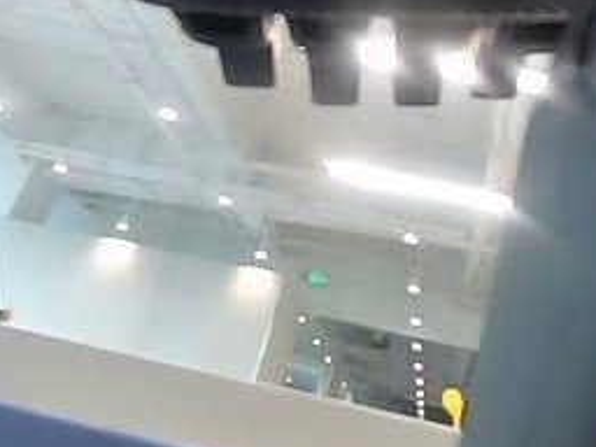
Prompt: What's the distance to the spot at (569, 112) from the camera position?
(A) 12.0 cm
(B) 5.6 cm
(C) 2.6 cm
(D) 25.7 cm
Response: B

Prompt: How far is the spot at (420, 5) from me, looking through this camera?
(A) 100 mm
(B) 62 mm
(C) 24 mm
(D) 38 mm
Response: B

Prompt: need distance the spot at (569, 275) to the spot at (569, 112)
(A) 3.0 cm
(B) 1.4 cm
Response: B

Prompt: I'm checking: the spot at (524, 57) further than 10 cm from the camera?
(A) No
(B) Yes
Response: A

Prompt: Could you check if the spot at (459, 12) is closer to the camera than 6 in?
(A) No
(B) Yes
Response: B

